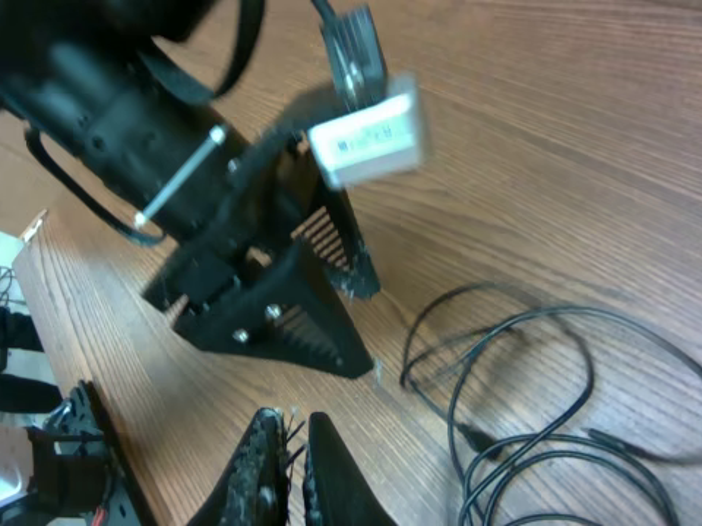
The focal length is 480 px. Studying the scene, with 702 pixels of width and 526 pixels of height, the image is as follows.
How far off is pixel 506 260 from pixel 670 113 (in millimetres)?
186

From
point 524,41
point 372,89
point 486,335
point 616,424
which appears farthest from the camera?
point 524,41

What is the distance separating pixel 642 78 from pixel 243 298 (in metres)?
0.453

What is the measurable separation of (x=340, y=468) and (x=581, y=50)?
542 millimetres

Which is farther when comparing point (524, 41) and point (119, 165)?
point (524, 41)

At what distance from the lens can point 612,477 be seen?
0.363m

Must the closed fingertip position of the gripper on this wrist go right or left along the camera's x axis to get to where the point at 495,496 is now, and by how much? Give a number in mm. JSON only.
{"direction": "right", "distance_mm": 123}

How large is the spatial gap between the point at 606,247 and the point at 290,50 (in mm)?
515

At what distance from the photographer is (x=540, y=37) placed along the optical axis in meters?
0.521

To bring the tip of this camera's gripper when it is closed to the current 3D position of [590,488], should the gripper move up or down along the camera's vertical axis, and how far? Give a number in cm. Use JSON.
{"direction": "down", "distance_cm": 13.2}

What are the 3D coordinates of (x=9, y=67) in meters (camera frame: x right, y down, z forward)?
(-0.122, -0.070, 0.156)

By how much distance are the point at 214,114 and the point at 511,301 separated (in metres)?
0.328

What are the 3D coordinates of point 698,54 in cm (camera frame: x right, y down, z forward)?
(30.3, -18.3, 44.6)

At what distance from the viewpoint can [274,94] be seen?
0.681 meters

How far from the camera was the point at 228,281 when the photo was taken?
0.601 feet

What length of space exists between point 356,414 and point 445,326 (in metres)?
0.120

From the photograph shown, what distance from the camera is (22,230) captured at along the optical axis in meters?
0.855

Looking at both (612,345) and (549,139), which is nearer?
(612,345)

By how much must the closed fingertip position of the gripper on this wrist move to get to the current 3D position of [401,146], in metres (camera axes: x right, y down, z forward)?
(0.028, -0.076, 0.079)

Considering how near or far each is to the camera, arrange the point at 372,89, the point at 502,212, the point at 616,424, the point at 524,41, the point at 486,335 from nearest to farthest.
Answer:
the point at 372,89 → the point at 616,424 → the point at 486,335 → the point at 502,212 → the point at 524,41

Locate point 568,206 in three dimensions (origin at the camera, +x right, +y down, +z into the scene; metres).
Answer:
(0.193, -0.051, 0.446)

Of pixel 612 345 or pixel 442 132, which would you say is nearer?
pixel 612 345

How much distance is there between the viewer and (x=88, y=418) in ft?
1.924

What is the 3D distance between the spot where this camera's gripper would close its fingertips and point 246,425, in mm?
451

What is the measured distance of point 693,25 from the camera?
457 millimetres

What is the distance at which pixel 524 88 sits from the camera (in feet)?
1.667

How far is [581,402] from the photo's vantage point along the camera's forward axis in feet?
1.272
